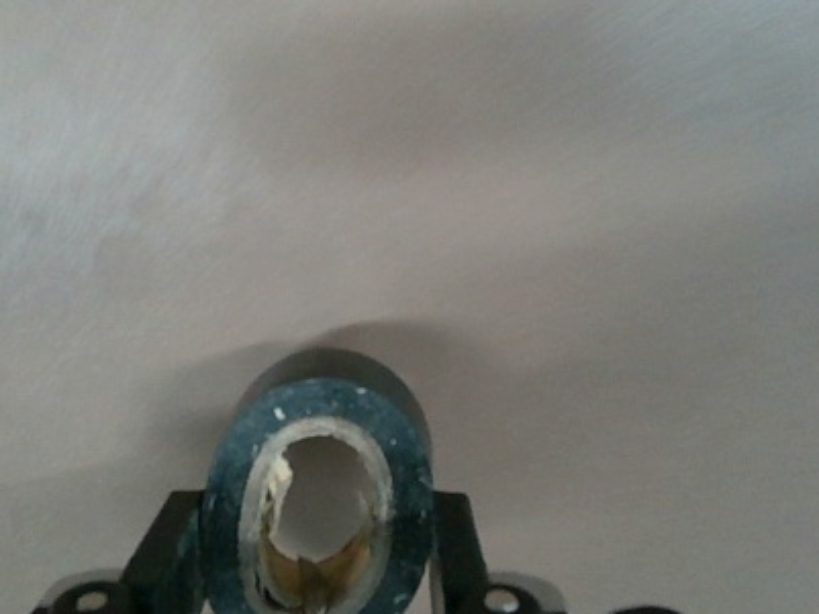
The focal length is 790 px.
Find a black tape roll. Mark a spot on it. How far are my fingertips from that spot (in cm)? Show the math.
Where the fingertips would meet: pixel (316, 570), depth ≈ 16.4 cm
Black tape roll: pixel (293, 610), depth ≈ 15.2 cm
Ahead = object depth - fingertip depth = 15.2 - 16.4 = -1.2 cm
Right of the fingertips ≈ -0.4 cm
Down from the fingertips ≈ 0.3 cm
Straight-line distance = sqrt(ahead^2 + right^2 + down^2) = sqrt((-1.2)^2 + (-0.4)^2 + 0.3^2) = 1.3 cm
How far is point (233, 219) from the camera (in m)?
0.175
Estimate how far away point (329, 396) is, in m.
0.149
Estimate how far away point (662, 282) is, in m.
0.179
